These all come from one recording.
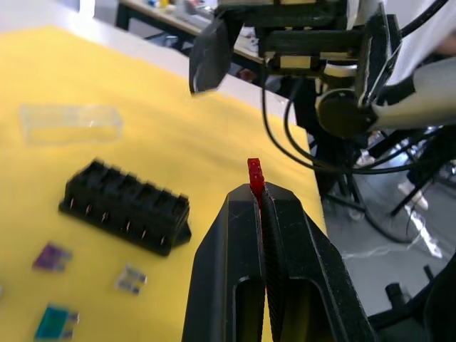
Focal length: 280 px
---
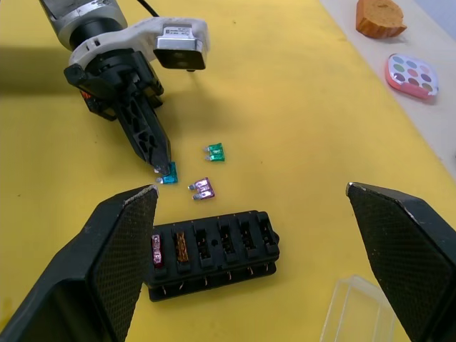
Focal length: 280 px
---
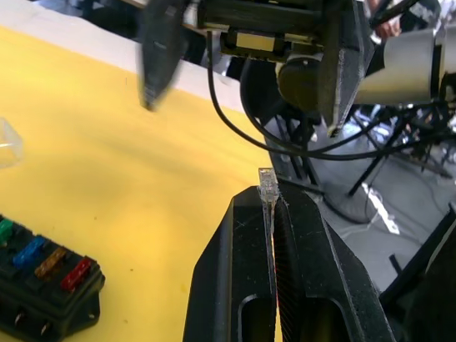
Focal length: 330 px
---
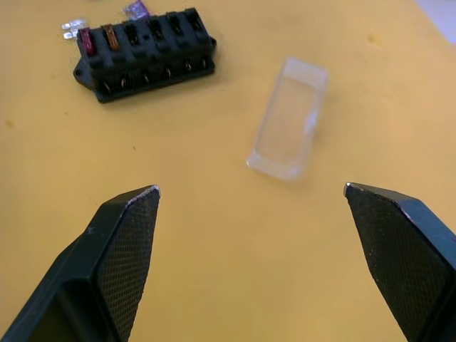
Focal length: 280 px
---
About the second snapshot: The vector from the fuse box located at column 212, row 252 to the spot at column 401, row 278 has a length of 129mm.
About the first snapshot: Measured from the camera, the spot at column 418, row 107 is 333mm away.
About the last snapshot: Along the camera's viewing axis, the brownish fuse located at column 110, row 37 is 189mm out.
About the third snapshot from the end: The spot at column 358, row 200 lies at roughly 97mm from the camera.
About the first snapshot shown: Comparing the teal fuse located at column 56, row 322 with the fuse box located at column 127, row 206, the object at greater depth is the fuse box.
